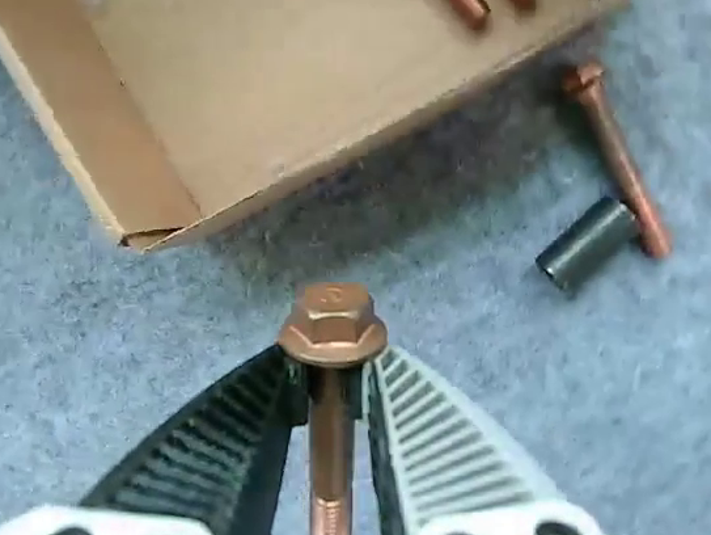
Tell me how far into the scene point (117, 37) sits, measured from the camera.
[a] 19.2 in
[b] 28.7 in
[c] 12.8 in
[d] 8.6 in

[d] 8.6 in

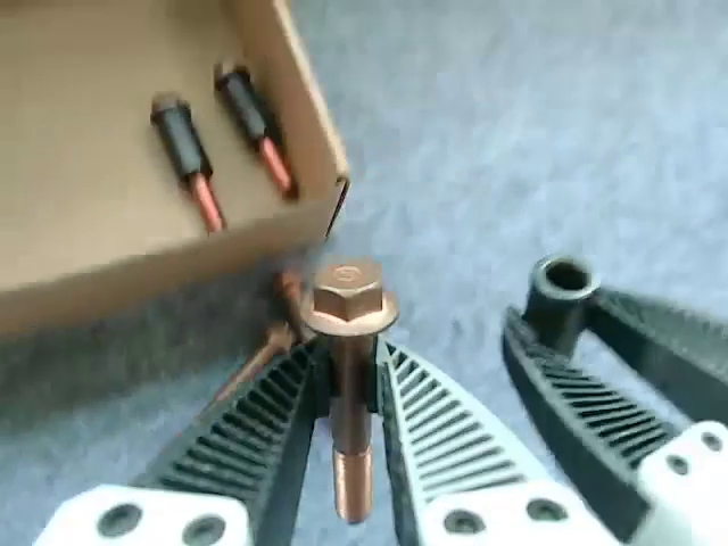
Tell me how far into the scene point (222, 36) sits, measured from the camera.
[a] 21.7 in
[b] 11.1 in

[b] 11.1 in

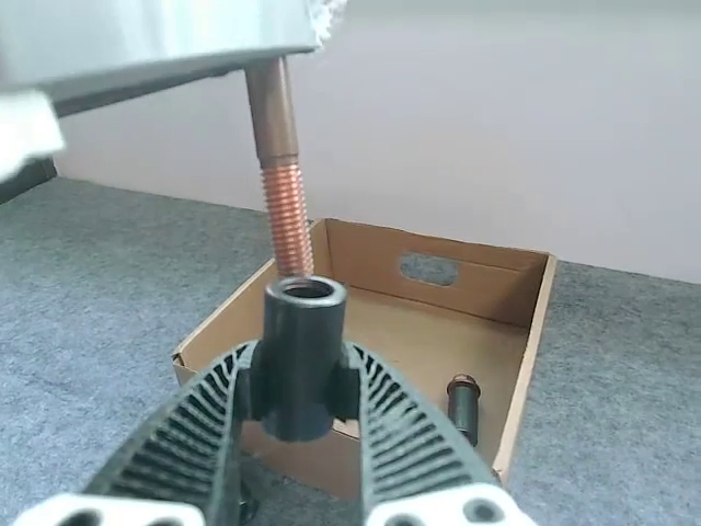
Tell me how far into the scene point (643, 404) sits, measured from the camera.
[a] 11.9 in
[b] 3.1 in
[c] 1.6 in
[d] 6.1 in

[a] 11.9 in

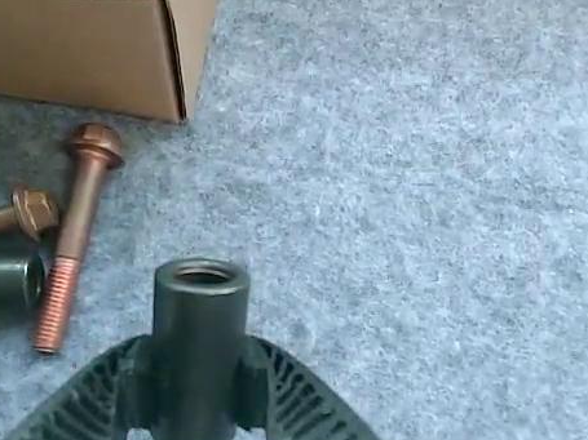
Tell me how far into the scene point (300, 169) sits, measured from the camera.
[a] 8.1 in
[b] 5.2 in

[a] 8.1 in

